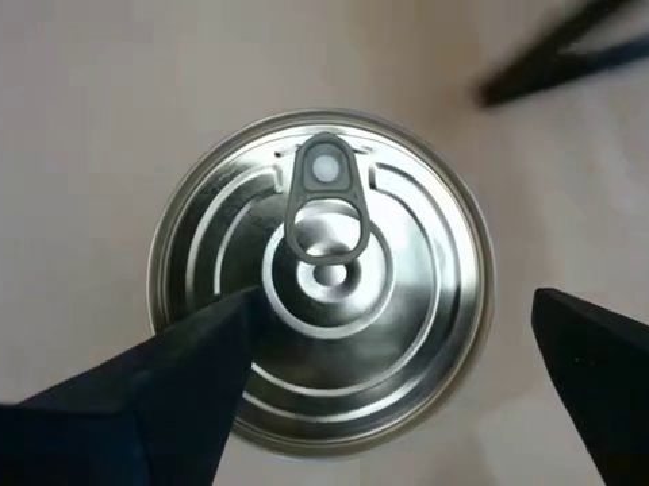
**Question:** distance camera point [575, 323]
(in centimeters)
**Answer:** 8.7 cm

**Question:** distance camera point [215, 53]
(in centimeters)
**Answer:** 11.8 cm

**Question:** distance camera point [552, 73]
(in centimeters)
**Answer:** 13.3 cm

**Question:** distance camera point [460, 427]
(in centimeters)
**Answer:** 13.2 cm

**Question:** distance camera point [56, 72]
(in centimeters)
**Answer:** 11.3 cm

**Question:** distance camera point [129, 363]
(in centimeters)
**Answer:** 7.0 cm

